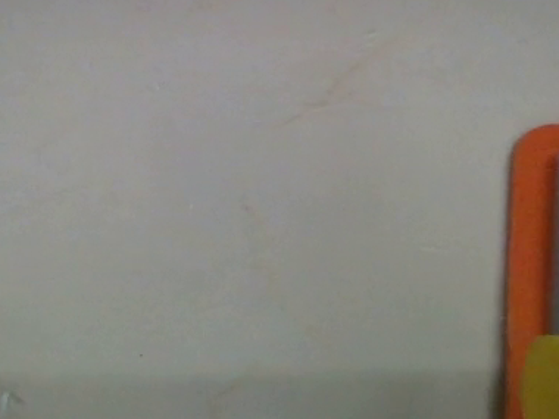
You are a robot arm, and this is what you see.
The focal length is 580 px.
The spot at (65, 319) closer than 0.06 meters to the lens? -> no
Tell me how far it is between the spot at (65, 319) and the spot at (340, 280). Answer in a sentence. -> As the crow flies, the spot at (65, 319) to the spot at (340, 280) is 0.055 meters.
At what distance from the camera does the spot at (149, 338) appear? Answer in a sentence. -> The spot at (149, 338) lies at roughly 0.115 meters from the camera.
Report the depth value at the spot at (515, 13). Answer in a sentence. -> The camera is separated from the spot at (515, 13) by 0.117 meters.
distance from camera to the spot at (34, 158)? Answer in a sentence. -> The distance between the lens and the spot at (34, 158) is 0.109 meters.
